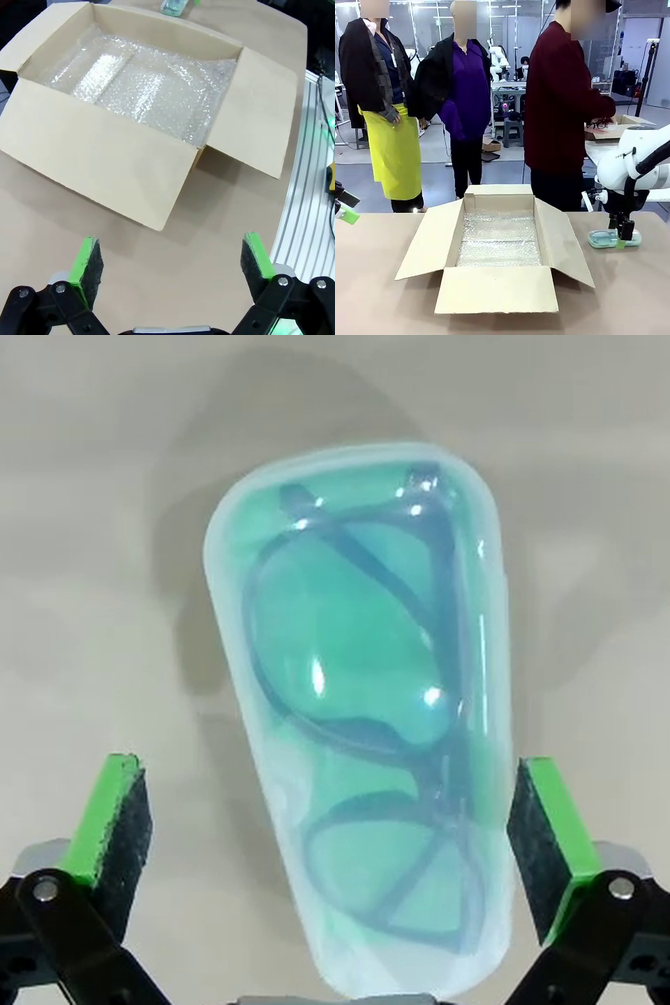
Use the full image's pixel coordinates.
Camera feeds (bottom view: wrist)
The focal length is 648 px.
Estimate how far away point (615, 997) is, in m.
0.238
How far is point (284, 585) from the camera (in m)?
0.145
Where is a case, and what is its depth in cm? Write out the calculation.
Pixel: (361, 703)
Endpoints: (248, 739), (510, 708)
Size in the image = √((510 - 248)² + (739 - 708)²) = 264 px
Real size ≈ 6.8 cm
Distance from the camera = focal length · real size / size in the image = 648 · 6.8 / 264 = 16.7 cm
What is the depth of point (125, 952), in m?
0.077
